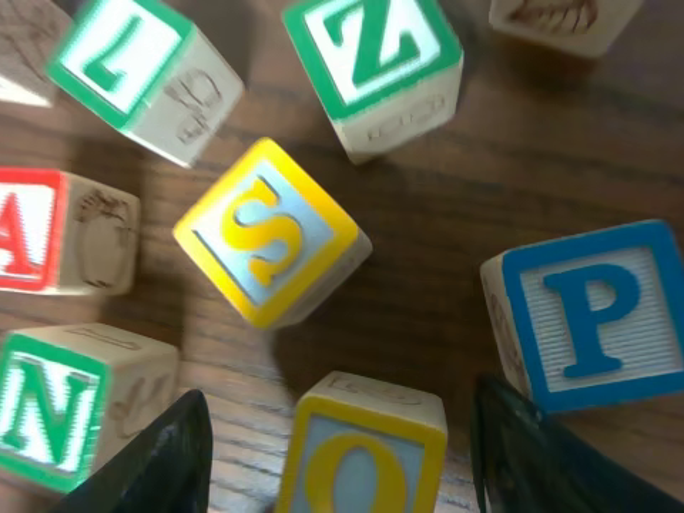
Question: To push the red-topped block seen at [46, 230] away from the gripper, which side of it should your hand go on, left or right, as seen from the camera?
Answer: Right.

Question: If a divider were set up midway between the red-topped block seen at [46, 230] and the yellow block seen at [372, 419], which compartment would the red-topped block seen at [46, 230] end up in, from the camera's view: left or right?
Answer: Left.

